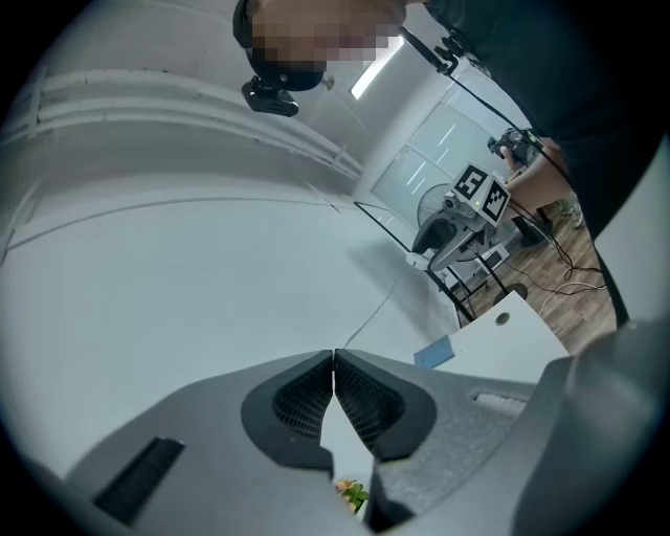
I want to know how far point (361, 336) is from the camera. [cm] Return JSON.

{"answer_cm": 69.7}

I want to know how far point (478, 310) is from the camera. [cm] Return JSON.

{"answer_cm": 179.3}

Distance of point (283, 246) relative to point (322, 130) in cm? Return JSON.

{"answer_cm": 273.5}

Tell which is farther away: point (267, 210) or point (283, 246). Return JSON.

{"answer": "point (267, 210)"}

